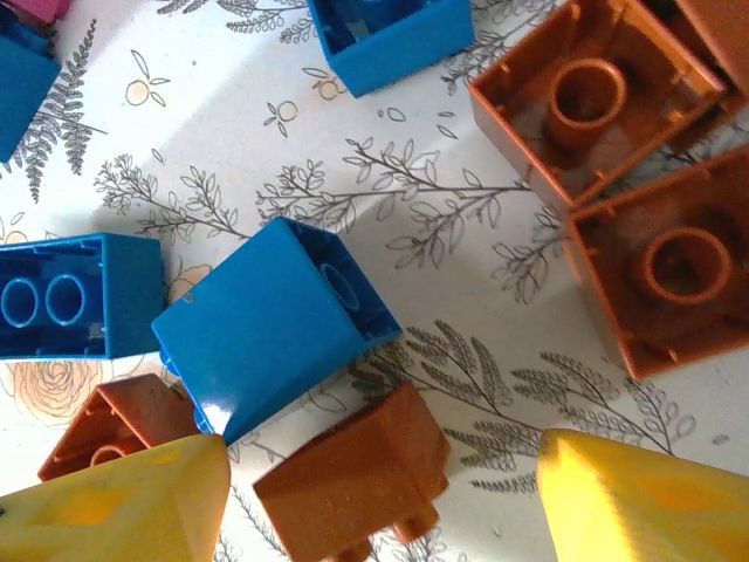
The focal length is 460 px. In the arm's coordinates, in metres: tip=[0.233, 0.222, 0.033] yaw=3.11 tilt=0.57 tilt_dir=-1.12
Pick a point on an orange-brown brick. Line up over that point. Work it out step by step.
Orange-brown brick: at (351, 474)
Spot straight below the gripper: (383, 454)
Error right in the image ≈ -0.004 m
Error up in the image ≈ -0.001 m
Image right, in the arm's axes = (cos(yaw), sin(yaw)) = (cos(3.11), sin(3.11)) = (-1.000, 0.032)
Image up, in the arm's axes = (-sin(yaw), cos(yaw)) = (-0.032, -1.000)
Move = error right × image right + error up × image up = -0.004 × (-1.000, 0.032) + (-0.001) × (-0.032, -1.000) = (0.004, 0.001) m
New position = tip + move = (0.233, 0.222) + (0.004, 0.001) = (0.237, 0.223) m
Distance to move = √(0.004² + 0.001²) = 0.004 m
Lined up already (within 0.02 m)? 0.004 < 0.02, so yes
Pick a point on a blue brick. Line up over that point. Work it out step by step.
Blue brick: at (269, 328)
Spot straight below the gripper: (383, 454)
Error right in the image ≈ -0.020 m
Error up in the image ≈ 0.026 m
Image right, in the arm's axes = (cos(yaw), sin(yaw)) = (cos(3.11), sin(3.11)) = (-1.000, 0.032)
Image up, in the arm's axes = (-sin(yaw), cos(yaw)) = (-0.032, -1.000)
Move = error right × image right + error up × image up = -0.020 × (-1.000, 0.032) + 0.026 × (-0.032, -1.000) = (0.019, -0.027) m
New position = tip + move = (0.233, 0.222) + (0.019, -0.027) = (0.252, 0.195) m
Distance to move = √(0.019² + (-0.027)²) = 0.033 m
Lined up already (within 0.02 m)? 0.033 ≥ 0.02, so no
